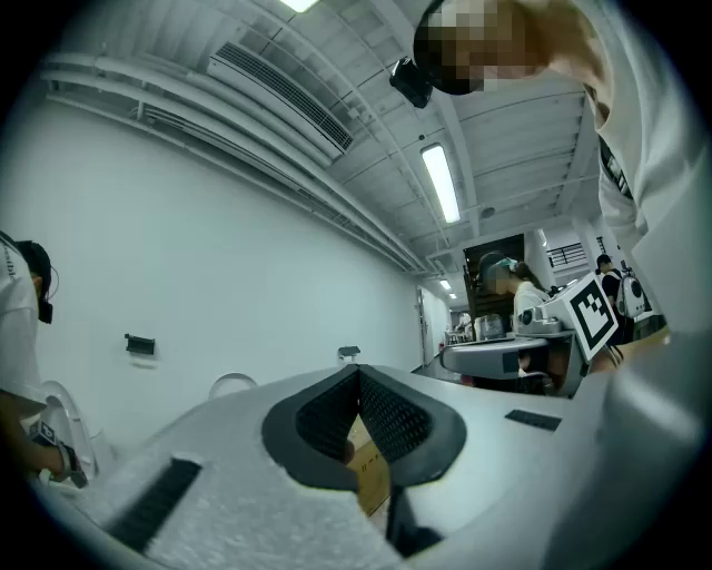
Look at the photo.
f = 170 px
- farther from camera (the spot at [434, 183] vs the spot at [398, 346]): The spot at [398, 346]
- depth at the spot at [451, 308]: 4.7 metres
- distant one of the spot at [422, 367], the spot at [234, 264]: The spot at [422, 367]
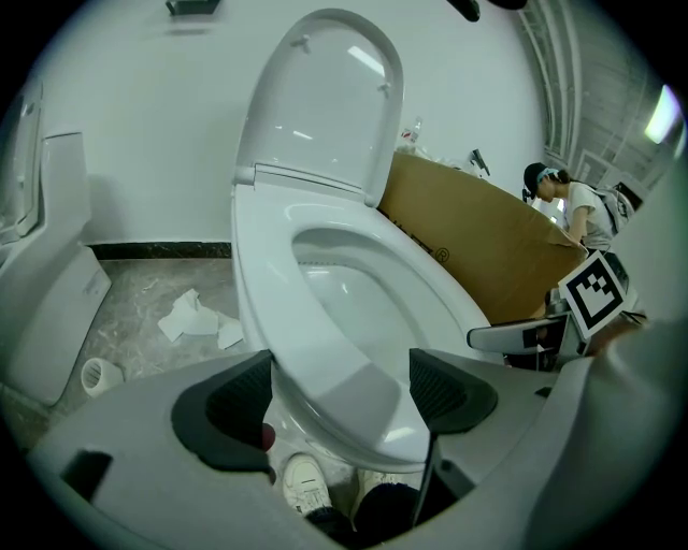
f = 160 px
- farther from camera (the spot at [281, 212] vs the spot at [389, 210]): The spot at [389, 210]
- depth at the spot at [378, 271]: 0.4 metres
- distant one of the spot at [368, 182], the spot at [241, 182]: The spot at [368, 182]
